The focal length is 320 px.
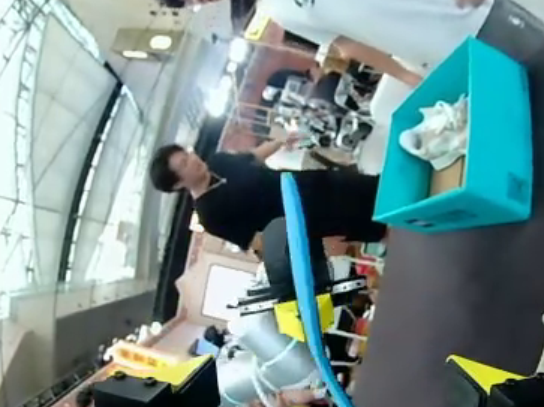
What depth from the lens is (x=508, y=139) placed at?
0.377 meters

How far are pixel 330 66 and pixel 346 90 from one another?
2.580 ft

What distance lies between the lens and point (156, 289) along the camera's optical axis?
7097 mm

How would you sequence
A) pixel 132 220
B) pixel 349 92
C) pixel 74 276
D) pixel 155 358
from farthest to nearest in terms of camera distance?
1. pixel 132 220
2. pixel 74 276
3. pixel 155 358
4. pixel 349 92

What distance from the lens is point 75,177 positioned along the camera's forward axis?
16.008 feet

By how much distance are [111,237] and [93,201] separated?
94.4 centimetres

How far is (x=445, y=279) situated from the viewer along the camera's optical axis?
56.5cm

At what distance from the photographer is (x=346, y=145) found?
4769 millimetres

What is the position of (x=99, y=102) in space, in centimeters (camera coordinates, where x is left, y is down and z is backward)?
(329.9, -196.7, -511.8)

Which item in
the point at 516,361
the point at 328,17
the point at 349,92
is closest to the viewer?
the point at 516,361

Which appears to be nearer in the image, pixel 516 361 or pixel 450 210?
pixel 516 361

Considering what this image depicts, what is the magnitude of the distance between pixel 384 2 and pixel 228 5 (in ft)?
19.602

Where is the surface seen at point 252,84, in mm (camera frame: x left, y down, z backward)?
(478, -2492, -6297)

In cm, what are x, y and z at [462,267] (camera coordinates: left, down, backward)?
(-36.4, 11.7, -51.9)

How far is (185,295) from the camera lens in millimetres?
7038

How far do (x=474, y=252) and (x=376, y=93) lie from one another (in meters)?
1.175

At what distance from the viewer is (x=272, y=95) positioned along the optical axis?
4847 mm

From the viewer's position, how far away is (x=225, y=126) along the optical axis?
272.92 inches

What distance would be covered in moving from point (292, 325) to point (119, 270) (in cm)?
708.6

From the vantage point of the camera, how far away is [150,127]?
638.0cm

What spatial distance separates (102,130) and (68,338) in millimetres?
3793

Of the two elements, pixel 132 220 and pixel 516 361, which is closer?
pixel 516 361

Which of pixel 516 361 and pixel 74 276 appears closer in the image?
pixel 516 361
